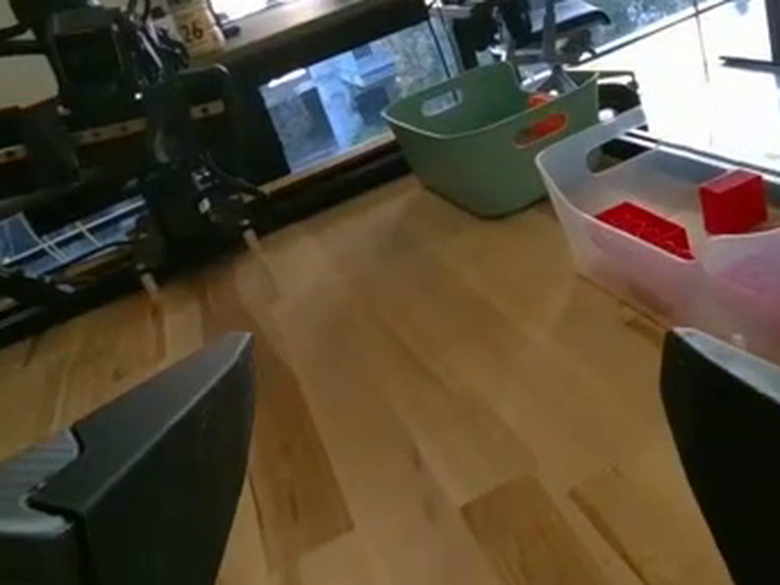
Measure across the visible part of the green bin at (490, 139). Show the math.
Real size ≈ 16.9 cm
Edge pixels: (414, 172), (596, 100)
Apparent size = sqrt((596 - 414)^2 + (172 - 100)^2) = 196 px
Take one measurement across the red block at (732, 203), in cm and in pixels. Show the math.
Real size ≈ 3.6 cm
Edge pixels: (704, 209), (764, 197)
Apparent size = sqrt((764 - 704)^2 + (209 - 197)^2) = 61 px
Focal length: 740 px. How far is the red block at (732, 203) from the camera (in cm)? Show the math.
Distance = focal length * real size / apparent size = 740 * 3.6 / 61 = 43.7 cm
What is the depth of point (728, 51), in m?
3.50
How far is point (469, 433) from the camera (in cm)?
37.0
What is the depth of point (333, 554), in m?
0.33
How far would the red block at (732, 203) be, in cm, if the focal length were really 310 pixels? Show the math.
Distance = focal length * real size / apparent size = 310 * 3.6 / 61 = 18.3 cm
